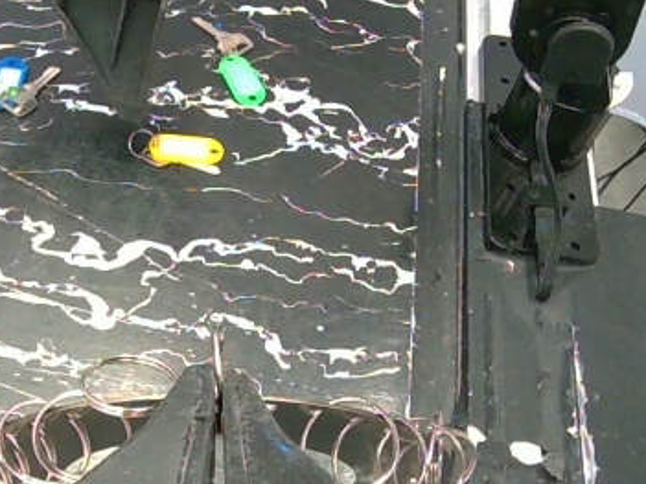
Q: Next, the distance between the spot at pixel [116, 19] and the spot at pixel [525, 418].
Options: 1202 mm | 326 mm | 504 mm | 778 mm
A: 326 mm
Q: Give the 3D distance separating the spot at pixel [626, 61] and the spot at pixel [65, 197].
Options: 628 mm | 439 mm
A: 439 mm
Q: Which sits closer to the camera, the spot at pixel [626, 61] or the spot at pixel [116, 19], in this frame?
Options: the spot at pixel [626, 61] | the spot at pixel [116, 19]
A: the spot at pixel [116, 19]
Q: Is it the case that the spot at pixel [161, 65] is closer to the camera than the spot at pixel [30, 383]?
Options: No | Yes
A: No
